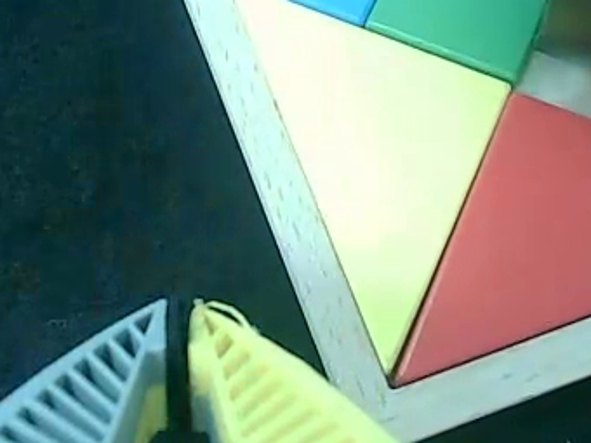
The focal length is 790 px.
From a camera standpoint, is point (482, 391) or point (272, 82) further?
point (272, 82)

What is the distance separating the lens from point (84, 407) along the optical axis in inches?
4.23

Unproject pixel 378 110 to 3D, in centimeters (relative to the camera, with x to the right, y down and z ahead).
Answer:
(1.9, -2.5, 18.1)

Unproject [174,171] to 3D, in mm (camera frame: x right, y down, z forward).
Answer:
(-27, -11, 176)

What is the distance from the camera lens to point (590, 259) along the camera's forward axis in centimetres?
17.1

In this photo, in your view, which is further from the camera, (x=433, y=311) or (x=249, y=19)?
(x=249, y=19)

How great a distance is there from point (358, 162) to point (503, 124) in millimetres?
33

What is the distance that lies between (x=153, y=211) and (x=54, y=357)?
0.038m

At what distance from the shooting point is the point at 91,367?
11.6cm

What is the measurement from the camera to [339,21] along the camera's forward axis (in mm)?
189

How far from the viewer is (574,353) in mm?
165

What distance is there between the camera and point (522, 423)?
0.161m

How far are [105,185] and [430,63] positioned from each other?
0.080 metres

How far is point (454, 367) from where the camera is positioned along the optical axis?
0.163 metres

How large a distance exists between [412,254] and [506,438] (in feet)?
0.131

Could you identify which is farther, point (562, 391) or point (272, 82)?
point (272, 82)

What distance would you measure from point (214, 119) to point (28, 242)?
0.050 m

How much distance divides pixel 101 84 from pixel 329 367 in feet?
0.275

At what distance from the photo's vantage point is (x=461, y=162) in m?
0.178

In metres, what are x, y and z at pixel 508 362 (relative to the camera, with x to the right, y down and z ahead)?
(0.042, 0.028, 0.164)

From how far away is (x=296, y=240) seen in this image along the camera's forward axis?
6.74 inches
